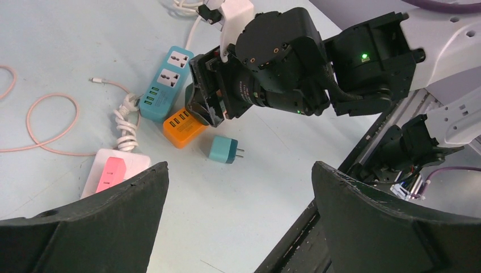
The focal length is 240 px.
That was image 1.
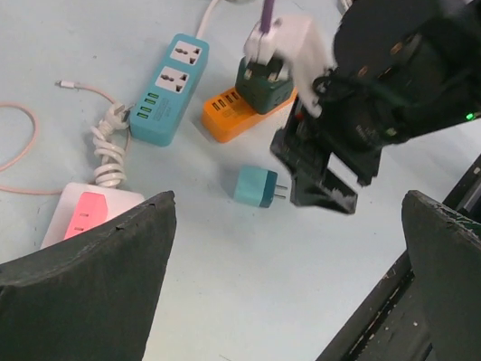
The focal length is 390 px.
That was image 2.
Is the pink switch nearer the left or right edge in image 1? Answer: Left.
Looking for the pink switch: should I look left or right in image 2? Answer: Left.
